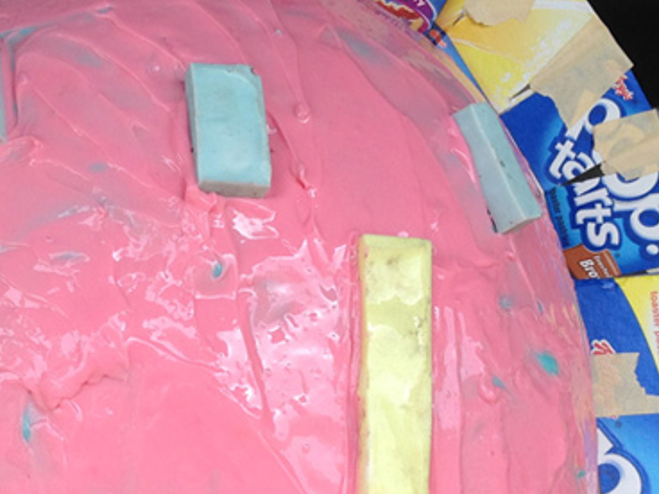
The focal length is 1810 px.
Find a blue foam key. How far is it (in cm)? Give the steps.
Position in the image: (228, 129)
Edges: (217, 65), (239, 194)
Size in the image = √((239 - 217)² + (194 - 65)²) = 131 px
Actual size ≈ 4.0 cm
Depth = focal length × actual size / size in the image = 1810 × 4.0 / 131 = 55.3 cm
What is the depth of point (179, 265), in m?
0.547
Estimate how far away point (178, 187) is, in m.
0.554
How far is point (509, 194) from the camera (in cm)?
58.7
